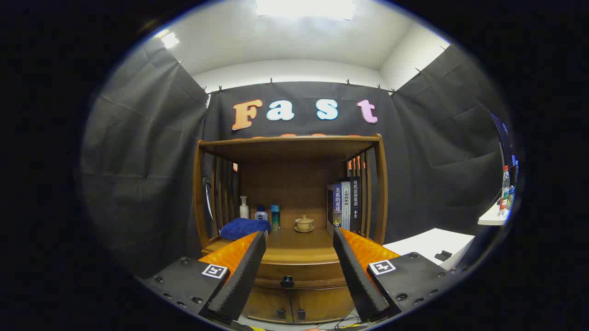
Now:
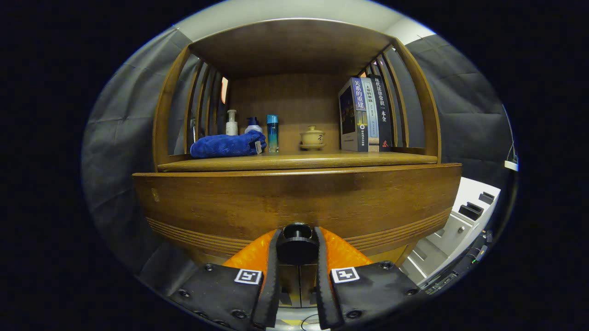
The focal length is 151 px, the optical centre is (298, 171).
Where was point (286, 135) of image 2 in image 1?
[285, 218]
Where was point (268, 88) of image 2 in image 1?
[271, 175]
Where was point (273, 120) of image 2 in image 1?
[276, 210]
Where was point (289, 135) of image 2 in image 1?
[288, 217]
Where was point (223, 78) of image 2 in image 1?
[234, 164]
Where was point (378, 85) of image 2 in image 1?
[356, 187]
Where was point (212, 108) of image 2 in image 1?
[229, 196]
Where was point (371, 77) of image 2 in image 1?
[351, 179]
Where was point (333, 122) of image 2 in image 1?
[322, 207]
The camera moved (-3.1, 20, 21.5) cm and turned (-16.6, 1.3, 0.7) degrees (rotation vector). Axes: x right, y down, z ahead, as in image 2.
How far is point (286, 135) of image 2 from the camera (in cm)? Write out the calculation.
Same point in image 1: (285, 218)
Lens distortion: too large to triangulate
Depth by eye ~ 55.6 cm
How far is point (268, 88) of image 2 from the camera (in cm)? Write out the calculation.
Same point in image 1: (271, 175)
Lens distortion: too large to triangulate
Depth by eye ~ 52.1 cm
